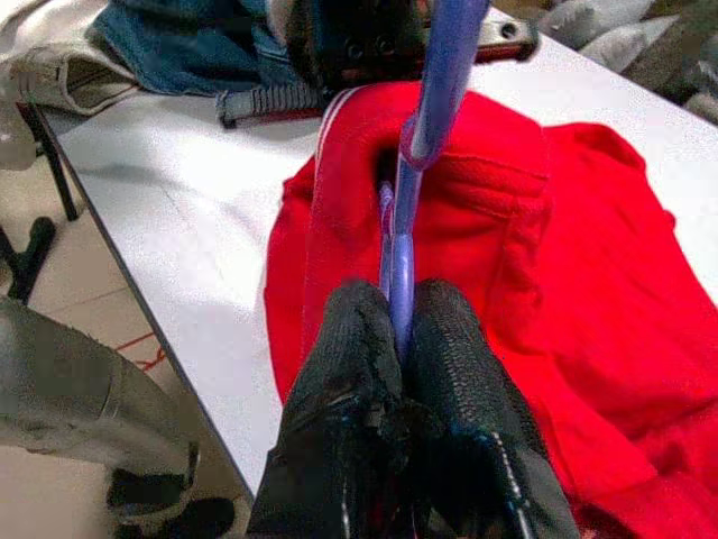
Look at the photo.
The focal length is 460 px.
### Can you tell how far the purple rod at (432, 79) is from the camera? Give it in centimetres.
5.8 centimetres

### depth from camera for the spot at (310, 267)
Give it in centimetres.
12.7 centimetres

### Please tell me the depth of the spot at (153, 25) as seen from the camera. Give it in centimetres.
36.1 centimetres

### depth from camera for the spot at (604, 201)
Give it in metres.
0.365 metres

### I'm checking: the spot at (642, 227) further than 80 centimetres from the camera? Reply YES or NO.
NO

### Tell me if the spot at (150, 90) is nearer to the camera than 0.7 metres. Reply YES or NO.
YES

